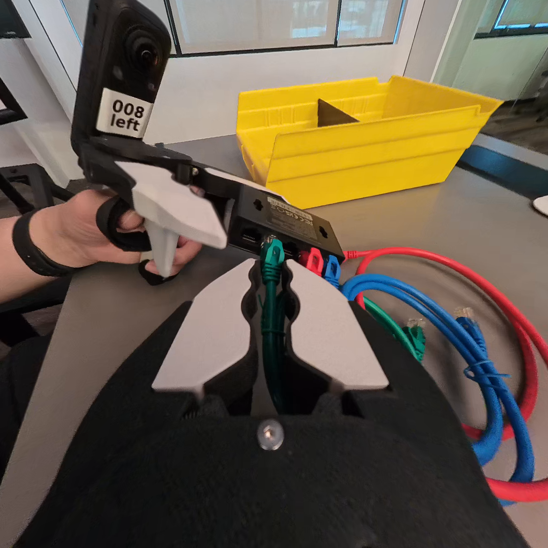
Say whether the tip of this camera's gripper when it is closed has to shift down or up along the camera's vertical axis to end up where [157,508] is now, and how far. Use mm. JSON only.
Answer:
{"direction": "down", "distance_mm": 48}

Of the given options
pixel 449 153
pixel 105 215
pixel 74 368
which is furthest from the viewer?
pixel 449 153

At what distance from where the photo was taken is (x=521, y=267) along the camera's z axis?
0.23 m

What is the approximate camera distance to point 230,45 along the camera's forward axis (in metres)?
2.08

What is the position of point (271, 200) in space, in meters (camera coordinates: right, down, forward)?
(-0.002, -0.054, 0.170)

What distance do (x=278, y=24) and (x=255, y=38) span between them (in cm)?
24.0

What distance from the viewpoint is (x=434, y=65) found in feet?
7.73

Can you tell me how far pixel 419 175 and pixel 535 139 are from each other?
12.000 ft

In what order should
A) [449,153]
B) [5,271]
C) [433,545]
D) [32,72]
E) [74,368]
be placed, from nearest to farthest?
[433,545]
[74,368]
[5,271]
[449,153]
[32,72]

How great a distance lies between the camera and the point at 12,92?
1.66 m

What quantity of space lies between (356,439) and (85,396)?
0.20 meters

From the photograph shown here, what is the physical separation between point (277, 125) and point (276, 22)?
2.63m

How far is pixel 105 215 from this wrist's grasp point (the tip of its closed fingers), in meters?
0.11

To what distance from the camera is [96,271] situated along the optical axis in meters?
0.25

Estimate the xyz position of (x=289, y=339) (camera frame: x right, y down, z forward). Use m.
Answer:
(0.005, 0.022, 0.078)

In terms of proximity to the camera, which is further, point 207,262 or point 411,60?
point 411,60

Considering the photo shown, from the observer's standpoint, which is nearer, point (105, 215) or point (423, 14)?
point (105, 215)

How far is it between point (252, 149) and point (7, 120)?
0.63 m

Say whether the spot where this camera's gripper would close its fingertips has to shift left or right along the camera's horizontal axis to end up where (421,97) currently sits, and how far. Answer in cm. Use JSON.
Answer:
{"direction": "right", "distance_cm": 23.3}

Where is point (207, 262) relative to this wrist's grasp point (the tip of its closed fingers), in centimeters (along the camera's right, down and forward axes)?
(-7.1, -0.6, 10.8)

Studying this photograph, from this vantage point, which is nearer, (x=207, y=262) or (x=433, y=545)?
(x=433, y=545)

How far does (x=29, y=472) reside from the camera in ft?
0.44

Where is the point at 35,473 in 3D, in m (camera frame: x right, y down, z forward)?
(-0.140, 0.117, 0.135)

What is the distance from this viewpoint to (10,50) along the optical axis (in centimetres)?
154.0

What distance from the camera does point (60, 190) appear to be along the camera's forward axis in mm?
1345

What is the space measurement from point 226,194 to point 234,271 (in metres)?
0.11

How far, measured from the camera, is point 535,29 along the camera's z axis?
2885mm
